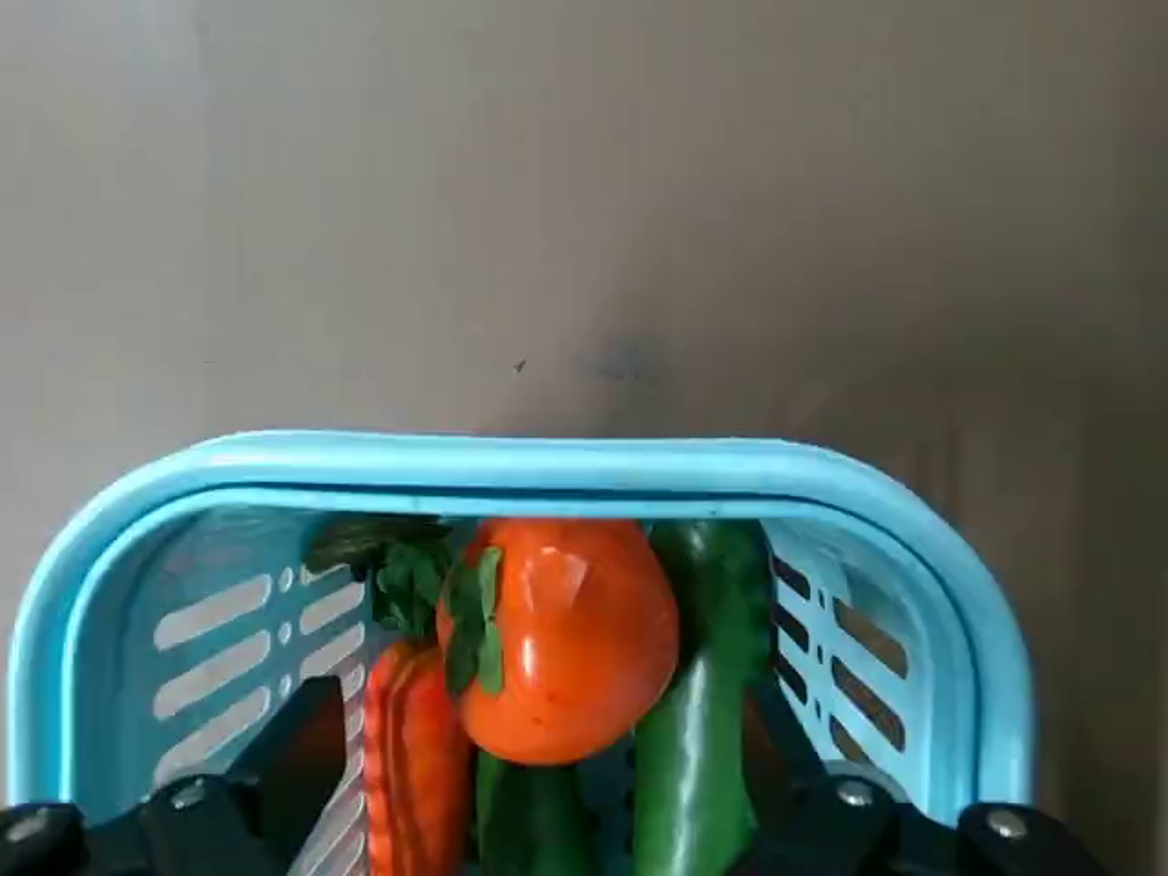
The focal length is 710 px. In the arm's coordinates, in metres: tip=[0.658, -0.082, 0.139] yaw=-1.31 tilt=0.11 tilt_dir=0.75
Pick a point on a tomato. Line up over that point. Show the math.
Tomato: at (586, 610)
Where the gripper would land: (565, 628)
Offset right in the picture ≈ 0.006 m
Offset up in the picture ≈ 0.005 m
Picture right, in the arm's axes = (cos(yaw), sin(yaw)) = (cos(-1.31), sin(-1.31)) = (0.258, -0.966)
Picture up, in the arm's axes = (-sin(yaw), cos(yaw)) = (0.966, 0.258)
Move = offset right × picture right + offset up × picture up = 0.006 × (0.258, -0.966) + 0.005 × (0.966, 0.258) = (0.006, -0.005) m
New position = tip + move = (0.658, -0.082) + (0.006, -0.005) = (0.664, -0.087) m
Distance to move = √(0.006² + (-0.005)²) = 0.008 m
Lined up before moving (within 0.02 m)? 0.008 < 0.02, so yes
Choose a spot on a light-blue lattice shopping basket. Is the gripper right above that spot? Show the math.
Light-blue lattice shopping basket: at (176, 615)
Where the gripper would land: (565, 628)
Offset right in the picture ≈ -0.095 m
Offset up in the picture ≈ 0.011 m
Picture right, in the arm's axes = (cos(yaw), sin(yaw)) = (cos(-1.31), sin(-1.31)) = (0.258, -0.966)
Picture up, in the arm's axes = (-sin(yaw), cos(yaw)) = (0.966, 0.258)
Move = offset right × picture right + offset up × picture up = -0.095 × (0.258, -0.966) + 0.011 × (0.966, 0.258) = (-0.014, 0.095) m
New position = tip + move = (0.658, -0.082) + (-0.014, 0.095) = (0.644, 0.013) m
Distance to move = √((-0.014)² + 0.095²) = 0.096 m
Lined up (within 0.02 m)? 0.096 ≥ 0.02, so no
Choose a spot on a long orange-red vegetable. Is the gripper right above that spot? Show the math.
Long orange-red vegetable: at (415, 740)
Where the gripper would land: (565, 628)
Offset right in the picture ≈ -0.056 m
Offset up in the picture ≈ -0.050 m
Picture right, in the arm's axes = (cos(yaw), sin(yaw)) = (cos(-1.31), sin(-1.31)) = (0.258, -0.966)
Picture up, in the arm's axes = (-sin(yaw), cos(yaw)) = (0.966, 0.258)
Move = offset right × picture right + offset up × picture up = -0.056 × (0.258, -0.966) + (-0.050) × (0.966, 0.258) = (-0.063, 0.041) m
New position = tip + move = (0.658, -0.082) + (-0.063, 0.041) = (0.595, -0.041) m
Distance to move = √((-0.063)² + 0.041²) = 0.075 m
Lined up (within 0.02 m)? 0.075 ≥ 0.02, so no
